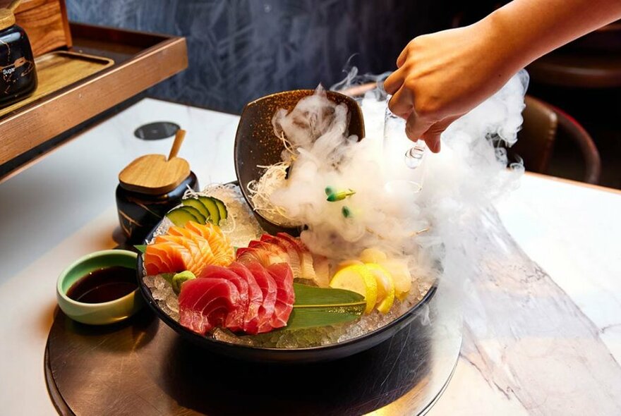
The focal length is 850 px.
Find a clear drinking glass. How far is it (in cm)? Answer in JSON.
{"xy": [402, 156], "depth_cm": 90.6}
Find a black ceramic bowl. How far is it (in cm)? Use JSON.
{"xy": [287, 352], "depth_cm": 75.1}
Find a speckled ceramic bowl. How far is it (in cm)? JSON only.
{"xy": [270, 146], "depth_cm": 98.5}
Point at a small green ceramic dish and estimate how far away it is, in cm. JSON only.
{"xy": [103, 307], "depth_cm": 84.8}
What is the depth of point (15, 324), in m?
0.893
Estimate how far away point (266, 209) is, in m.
0.924
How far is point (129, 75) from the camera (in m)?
1.019
